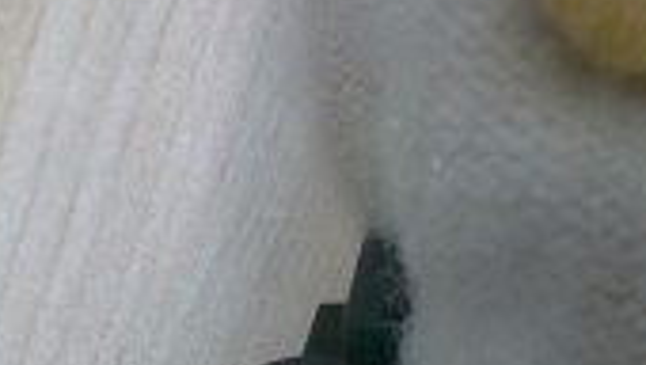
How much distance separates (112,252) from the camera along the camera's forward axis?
12.2 centimetres

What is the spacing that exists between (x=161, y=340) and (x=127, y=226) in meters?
0.017

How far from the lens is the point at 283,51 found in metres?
0.127

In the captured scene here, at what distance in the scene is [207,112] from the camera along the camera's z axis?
126 mm

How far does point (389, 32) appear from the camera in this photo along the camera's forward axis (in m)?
0.078

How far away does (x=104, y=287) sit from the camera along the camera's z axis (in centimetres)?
12.1

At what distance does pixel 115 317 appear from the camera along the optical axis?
0.119m

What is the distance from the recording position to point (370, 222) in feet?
0.379

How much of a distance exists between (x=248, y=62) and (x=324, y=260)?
3.2cm

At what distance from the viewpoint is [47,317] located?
0.396 feet

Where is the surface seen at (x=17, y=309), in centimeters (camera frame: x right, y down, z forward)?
(-4.1, 1.8, 12.2)

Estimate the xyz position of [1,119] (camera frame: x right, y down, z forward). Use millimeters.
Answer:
(-45, -8, 131)

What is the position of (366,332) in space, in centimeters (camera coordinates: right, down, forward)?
(0.4, 1.5, 8.0)

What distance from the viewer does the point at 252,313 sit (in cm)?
11.6
